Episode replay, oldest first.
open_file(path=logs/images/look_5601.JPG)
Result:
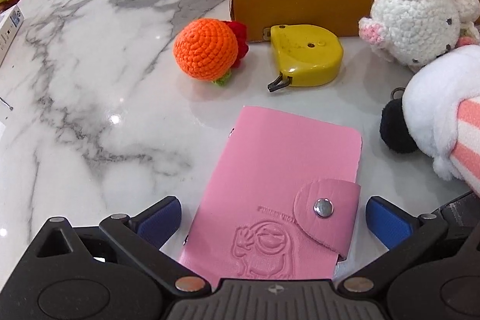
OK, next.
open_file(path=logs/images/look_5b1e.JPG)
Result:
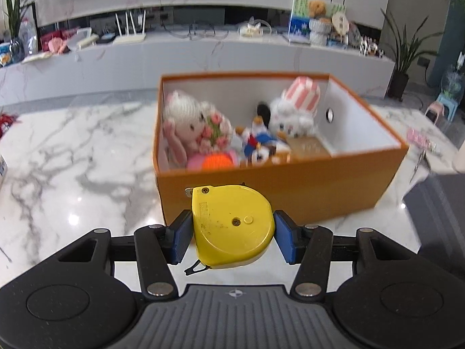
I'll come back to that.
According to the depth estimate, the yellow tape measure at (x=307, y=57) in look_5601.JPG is 0.179 metres from the camera.
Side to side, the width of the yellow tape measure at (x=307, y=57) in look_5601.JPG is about 0.045 metres.
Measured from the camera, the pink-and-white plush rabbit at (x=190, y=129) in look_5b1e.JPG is 0.308 metres away.
